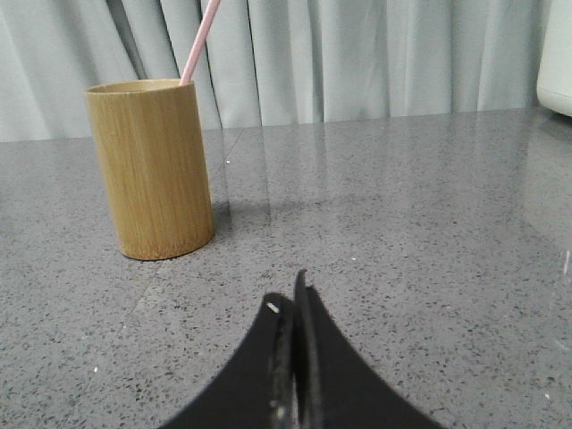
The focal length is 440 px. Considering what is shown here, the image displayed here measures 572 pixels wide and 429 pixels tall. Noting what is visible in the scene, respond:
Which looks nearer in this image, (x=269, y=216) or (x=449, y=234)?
(x=449, y=234)

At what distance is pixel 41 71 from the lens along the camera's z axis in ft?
2.456

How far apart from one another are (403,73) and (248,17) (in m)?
0.263

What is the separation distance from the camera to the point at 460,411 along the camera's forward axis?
19.7 centimetres

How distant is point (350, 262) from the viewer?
0.322m

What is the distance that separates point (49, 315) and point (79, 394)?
0.087 metres

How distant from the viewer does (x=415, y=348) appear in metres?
0.236

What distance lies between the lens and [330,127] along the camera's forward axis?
2.378 ft

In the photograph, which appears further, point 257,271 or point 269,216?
point 269,216

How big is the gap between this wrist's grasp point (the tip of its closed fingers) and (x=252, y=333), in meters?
0.028

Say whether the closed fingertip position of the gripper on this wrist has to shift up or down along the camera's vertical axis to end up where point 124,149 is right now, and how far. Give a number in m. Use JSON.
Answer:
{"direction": "up", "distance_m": 0.071}

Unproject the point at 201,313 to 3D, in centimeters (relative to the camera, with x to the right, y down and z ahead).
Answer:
(-5.2, 6.9, 28.1)

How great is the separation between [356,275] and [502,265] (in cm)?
9.9

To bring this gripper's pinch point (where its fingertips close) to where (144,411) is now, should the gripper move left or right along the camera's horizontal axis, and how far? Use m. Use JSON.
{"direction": "left", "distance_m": 0.069}

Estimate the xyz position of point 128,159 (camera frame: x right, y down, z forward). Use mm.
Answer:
(-111, -32, 317)

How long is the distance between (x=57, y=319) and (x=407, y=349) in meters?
0.218

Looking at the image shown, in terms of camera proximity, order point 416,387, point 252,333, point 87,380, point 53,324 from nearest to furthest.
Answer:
1. point 252,333
2. point 416,387
3. point 87,380
4. point 53,324

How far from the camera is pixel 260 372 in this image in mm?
76

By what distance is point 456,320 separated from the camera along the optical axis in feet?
0.833

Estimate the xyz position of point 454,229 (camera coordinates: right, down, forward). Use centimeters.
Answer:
(13.9, 2.0, 35.8)

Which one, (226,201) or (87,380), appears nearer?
(87,380)

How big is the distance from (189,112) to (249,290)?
0.456 ft

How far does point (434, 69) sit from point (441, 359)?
584 mm

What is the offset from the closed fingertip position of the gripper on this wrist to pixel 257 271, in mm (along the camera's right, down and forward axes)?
(-22, 17, 206)

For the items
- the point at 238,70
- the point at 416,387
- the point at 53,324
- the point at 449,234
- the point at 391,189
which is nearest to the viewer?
the point at 416,387

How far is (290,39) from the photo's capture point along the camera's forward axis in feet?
2.345

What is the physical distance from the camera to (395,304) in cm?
27.3
